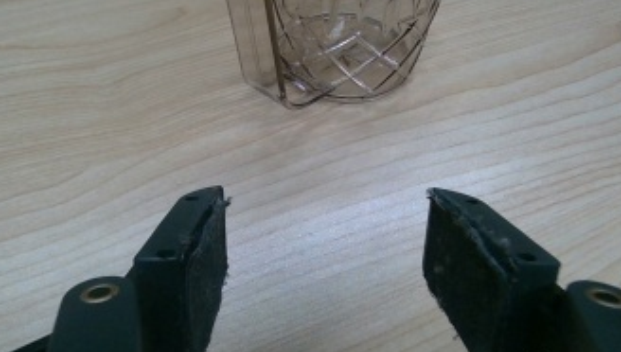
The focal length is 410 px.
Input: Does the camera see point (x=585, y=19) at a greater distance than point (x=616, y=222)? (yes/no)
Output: Yes
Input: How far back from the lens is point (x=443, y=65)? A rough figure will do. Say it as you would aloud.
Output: Twenty-two centimetres
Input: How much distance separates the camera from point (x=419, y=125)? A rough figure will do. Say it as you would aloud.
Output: Nineteen centimetres
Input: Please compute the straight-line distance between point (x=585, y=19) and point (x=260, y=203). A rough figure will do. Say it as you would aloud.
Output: Twenty-two centimetres
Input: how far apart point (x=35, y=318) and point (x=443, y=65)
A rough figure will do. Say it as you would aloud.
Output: Twenty-one centimetres
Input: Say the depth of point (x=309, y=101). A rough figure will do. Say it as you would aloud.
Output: Eighteen centimetres
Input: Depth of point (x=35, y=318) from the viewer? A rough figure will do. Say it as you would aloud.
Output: Thirteen centimetres
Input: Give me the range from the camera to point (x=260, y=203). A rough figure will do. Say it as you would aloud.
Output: Sixteen centimetres
